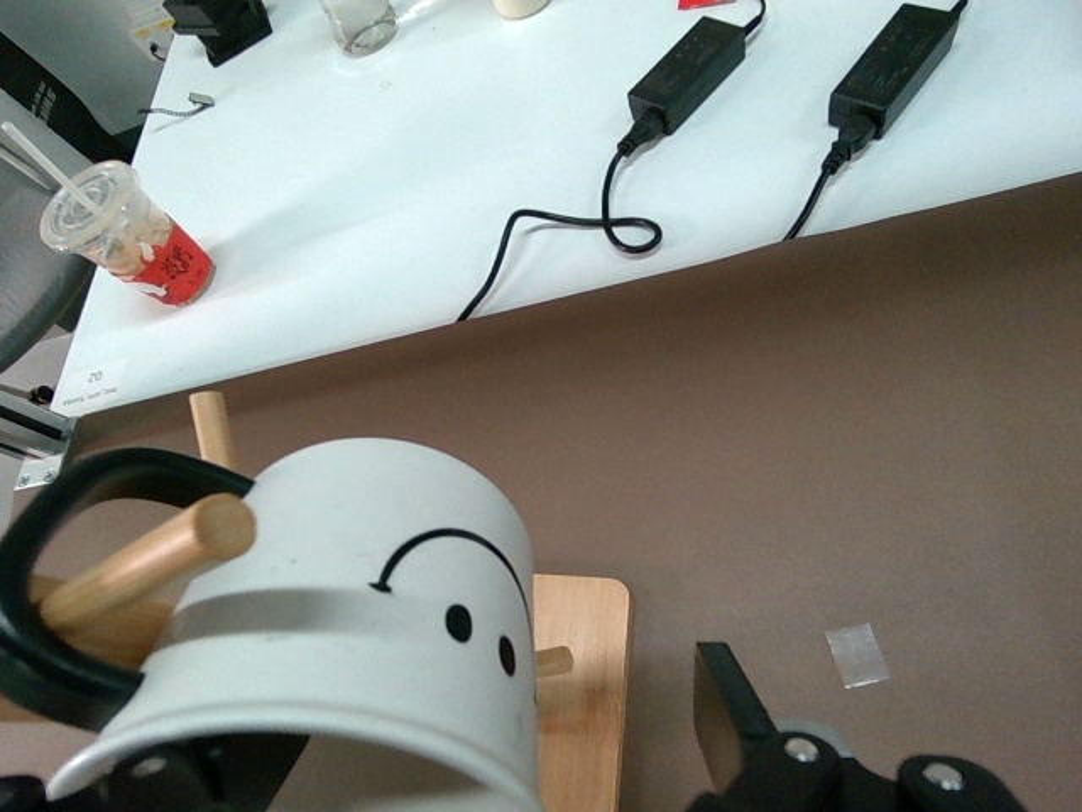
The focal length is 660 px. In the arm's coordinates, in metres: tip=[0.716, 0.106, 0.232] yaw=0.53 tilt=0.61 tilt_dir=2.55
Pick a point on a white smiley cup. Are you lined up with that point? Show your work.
White smiley cup: pixel (369, 626)
Where the gripper would land if lowered vertically: (505, 661)
Gap right in the picture ≈ -0.007 m
Gap up in the picture ≈ 0.002 m
Picture right, in the arm's axes = (cos(yaw), sin(yaw)) = (cos(0.53), sin(0.53)) = (0.863, 0.506)
Picture up, in the arm's axes = (-sin(yaw), cos(yaw)) = (-0.506, 0.863)
Move = gap right · picture right + gap up · picture up = -0.007 · (0.863, 0.506) + 0.002 · (-0.506, 0.863) = (-0.007, -0.002) m
Target = tip + move = (0.716, 0.106) + (-0.007, -0.002) = (0.709, 0.104) m
Length of the move = √((-0.007)² + (-0.002)²) = 0.007 m
Lined up (within 0.02 m)? 0.007 < 0.02, so yes
